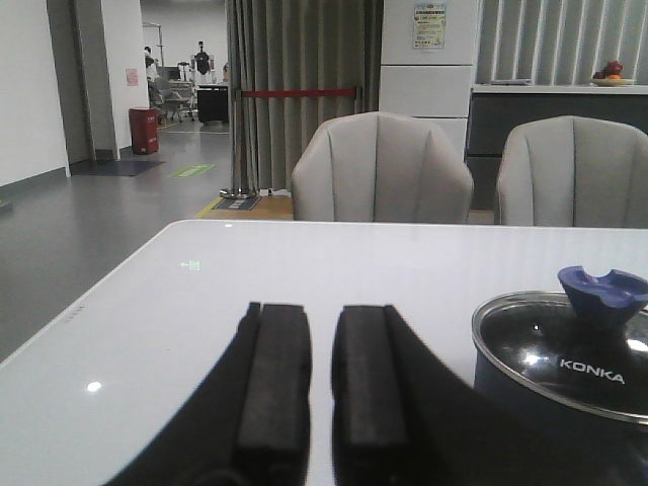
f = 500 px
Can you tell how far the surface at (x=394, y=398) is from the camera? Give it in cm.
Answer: 9.0 cm
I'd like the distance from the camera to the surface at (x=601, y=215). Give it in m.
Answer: 1.299 m
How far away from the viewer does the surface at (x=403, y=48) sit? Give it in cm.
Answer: 293.6 cm
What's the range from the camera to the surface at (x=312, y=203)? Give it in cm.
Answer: 127.9 cm
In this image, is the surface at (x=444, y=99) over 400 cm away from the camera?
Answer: no
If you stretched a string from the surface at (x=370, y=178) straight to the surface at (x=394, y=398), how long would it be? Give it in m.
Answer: 1.284 m
